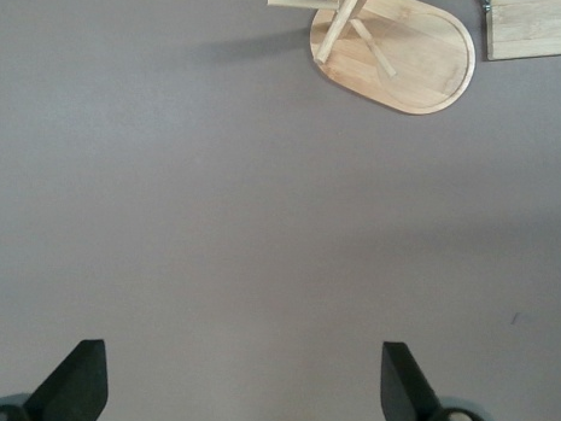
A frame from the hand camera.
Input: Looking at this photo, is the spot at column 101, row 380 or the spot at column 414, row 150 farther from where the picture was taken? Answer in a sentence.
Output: Between the spot at column 101, row 380 and the spot at column 414, row 150, the one lying at greater depth is the spot at column 414, row 150.
